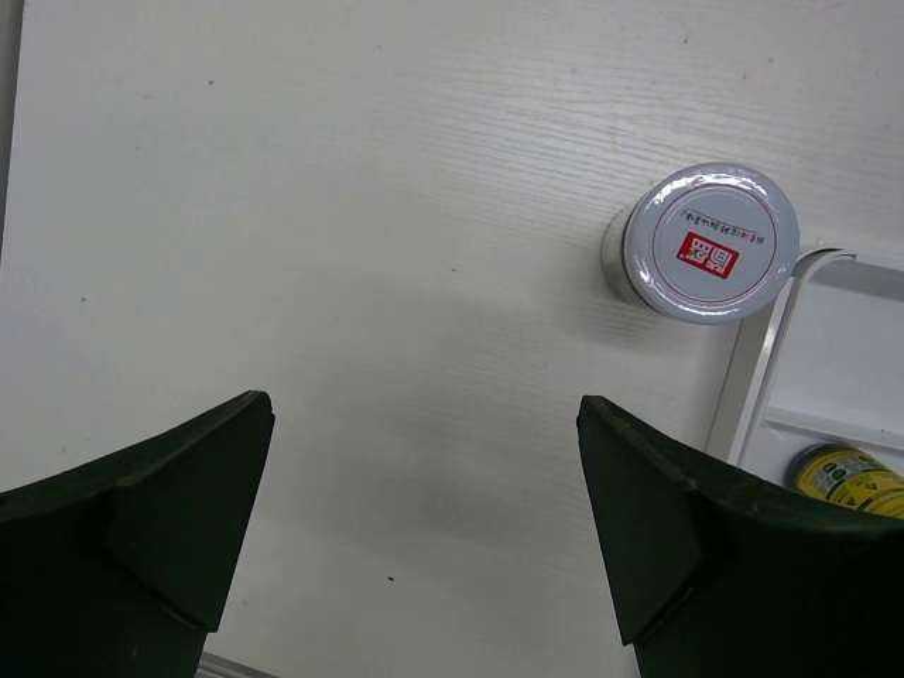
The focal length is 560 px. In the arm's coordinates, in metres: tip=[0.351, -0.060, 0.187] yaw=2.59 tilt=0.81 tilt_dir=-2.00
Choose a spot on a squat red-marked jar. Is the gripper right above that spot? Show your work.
Squat red-marked jar: pixel (704, 247)
Where the gripper would land: (472, 348)
Error right in the image ~ 0.096 m
Error up in the image ~ 0.048 m
Image right, in the arm's axes = (cos(yaw), sin(yaw)) = (cos(2.59), sin(2.59)) = (-0.852, 0.524)
Image up, in the arm's axes = (-sin(yaw), cos(yaw)) = (-0.524, -0.852)
Move = error right * image right + error up * image up = 0.096 * (-0.852, 0.524) + 0.048 * (-0.524, -0.852) = (-0.107, 0.009) m
Goal = tip + move = (0.351, -0.060) + (-0.107, 0.009) = (0.244, -0.051) m
Length of the move = sqrt((-0.107)**2 + 0.009**2) = 0.107 m
Lined up (within 0.02 m)? 0.107 >= 0.02, so no
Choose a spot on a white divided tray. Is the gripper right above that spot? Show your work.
White divided tray: pixel (814, 377)
Where the gripper would land: (472, 348)
Error right in the image ~ 0.181 m
Error up in the image ~ -0.011 m
Image right, in the arm's axes = (cos(yaw), sin(yaw)) = (cos(2.59), sin(2.59)) = (-0.852, 0.524)
Image up, in the arm's axes = (-sin(yaw), cos(yaw)) = (-0.524, -0.852)
Move = error right * image right + error up * image up = 0.181 * (-0.852, 0.524) + (-0.011) * (-0.524, -0.852) = (-0.148, 0.104) m
Goal = tip + move = (0.351, -0.060) + (-0.148, 0.104) = (0.203, 0.044) m
Length of the move = sqrt((-0.148)**2 + 0.104**2) = 0.181 m
Lined up (within 0.02 m)? 0.181 >= 0.02, so no
